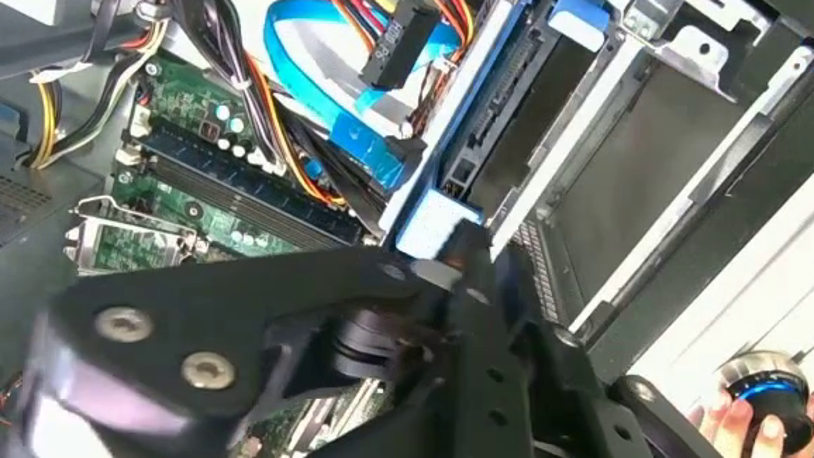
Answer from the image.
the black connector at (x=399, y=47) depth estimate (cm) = 14
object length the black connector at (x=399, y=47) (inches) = 1
